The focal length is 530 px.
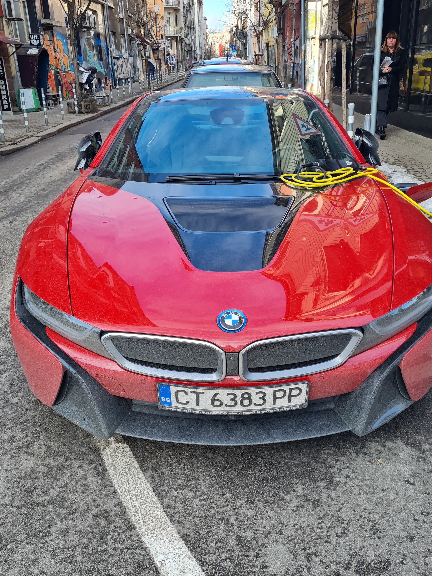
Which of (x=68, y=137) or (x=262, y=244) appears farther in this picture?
(x=68, y=137)

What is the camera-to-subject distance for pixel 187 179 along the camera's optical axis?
3086 millimetres

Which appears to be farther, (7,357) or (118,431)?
(7,357)

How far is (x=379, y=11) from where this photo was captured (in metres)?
6.50

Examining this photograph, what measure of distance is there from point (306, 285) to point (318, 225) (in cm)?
50

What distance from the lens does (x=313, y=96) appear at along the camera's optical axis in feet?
12.6

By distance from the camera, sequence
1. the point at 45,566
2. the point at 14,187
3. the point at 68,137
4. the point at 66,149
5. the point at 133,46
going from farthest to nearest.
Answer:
the point at 133,46 > the point at 68,137 > the point at 66,149 > the point at 14,187 > the point at 45,566

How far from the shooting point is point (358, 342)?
2066 millimetres

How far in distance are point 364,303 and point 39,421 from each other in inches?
66.3

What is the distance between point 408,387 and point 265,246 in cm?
85

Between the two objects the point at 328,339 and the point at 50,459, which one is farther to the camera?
the point at 50,459

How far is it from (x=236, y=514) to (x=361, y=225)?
1.38 m

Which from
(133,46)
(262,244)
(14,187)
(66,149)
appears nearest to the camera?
(262,244)

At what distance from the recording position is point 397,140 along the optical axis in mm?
10286

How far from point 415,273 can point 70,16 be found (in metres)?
21.0

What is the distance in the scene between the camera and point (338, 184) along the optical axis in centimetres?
303

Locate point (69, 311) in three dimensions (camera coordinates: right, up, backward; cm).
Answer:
(-59, -10, -220)

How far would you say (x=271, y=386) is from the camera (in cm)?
203

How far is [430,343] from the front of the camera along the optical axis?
222cm

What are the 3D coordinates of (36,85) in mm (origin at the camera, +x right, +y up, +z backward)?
(-7140, 8079, -21200)

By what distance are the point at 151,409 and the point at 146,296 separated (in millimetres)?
470

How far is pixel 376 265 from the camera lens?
2229mm

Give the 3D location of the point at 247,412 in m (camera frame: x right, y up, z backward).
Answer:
(0.12, -0.47, -2.06)
